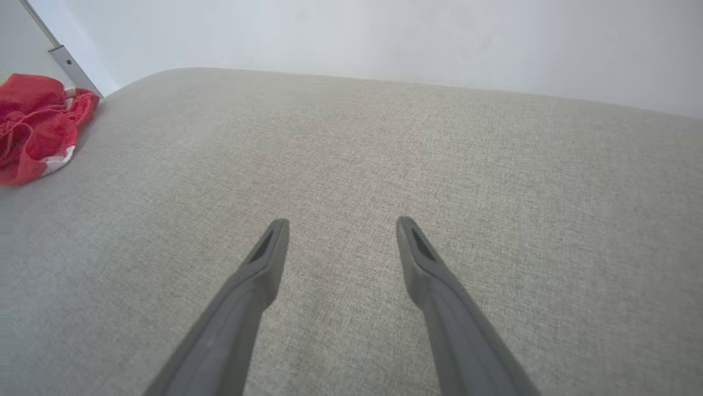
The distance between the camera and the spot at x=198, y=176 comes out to 8 in.
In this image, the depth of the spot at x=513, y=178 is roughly 7 in.
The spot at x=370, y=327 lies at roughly 5 in from the camera.
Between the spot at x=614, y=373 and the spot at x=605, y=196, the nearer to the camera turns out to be the spot at x=614, y=373.
